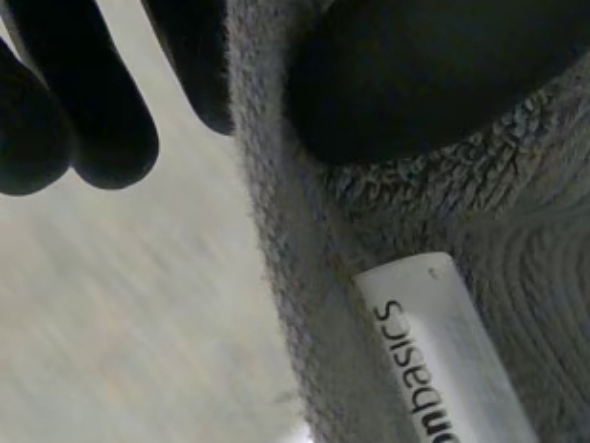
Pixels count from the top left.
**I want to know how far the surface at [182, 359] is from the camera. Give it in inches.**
26.4 inches

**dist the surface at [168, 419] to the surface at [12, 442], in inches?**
5.4 inches

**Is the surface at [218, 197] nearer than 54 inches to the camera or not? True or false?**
True

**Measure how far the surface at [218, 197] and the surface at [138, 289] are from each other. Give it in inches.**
4.3 inches

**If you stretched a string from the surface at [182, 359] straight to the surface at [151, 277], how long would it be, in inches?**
3.1 inches

